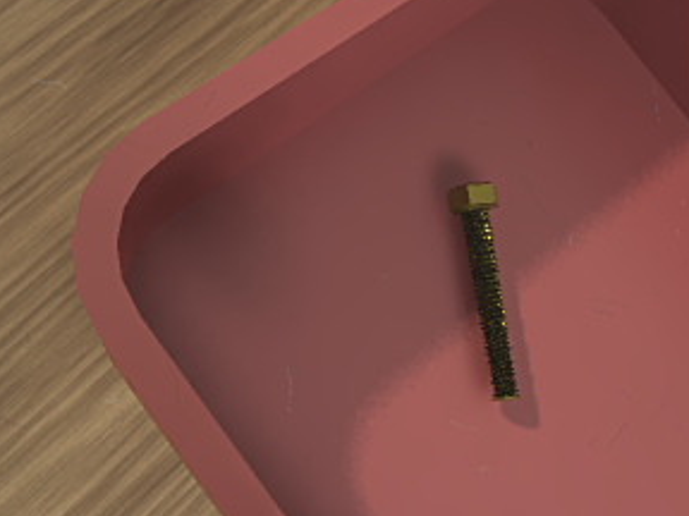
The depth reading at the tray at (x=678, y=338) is 18 cm.
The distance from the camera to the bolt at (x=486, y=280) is 17 cm.
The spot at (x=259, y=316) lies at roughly 16 cm from the camera.
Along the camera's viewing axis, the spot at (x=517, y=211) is 18 cm out.
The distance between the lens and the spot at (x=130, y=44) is 17 cm.
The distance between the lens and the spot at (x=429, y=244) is 17 cm.
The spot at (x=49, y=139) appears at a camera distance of 16 cm.
